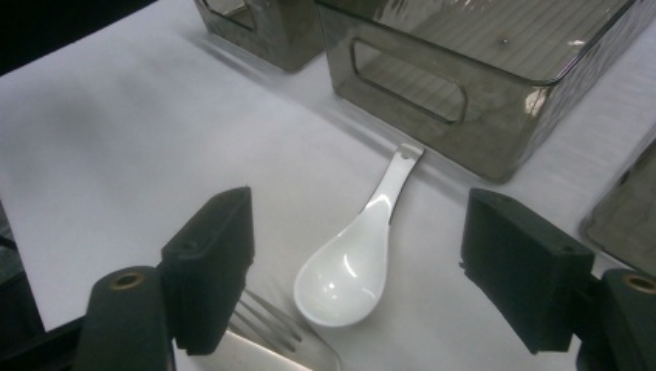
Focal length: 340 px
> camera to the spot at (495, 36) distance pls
28.3 centimetres
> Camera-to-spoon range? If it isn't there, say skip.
18.0 centimetres
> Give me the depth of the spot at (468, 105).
17.6 centimetres
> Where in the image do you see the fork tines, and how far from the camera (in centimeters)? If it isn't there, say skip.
(271, 337), 17.3 centimetres
